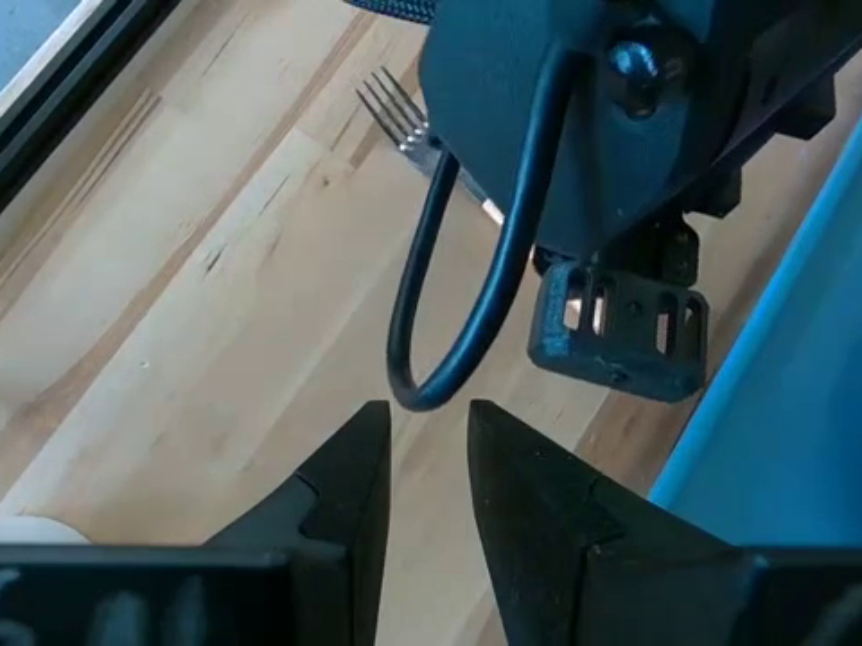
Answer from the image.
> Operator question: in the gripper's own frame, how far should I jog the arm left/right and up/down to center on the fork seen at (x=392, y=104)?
left: 6 mm; up: 62 mm
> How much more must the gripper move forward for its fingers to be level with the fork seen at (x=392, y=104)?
252 mm
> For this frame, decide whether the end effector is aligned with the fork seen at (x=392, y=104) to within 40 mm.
no
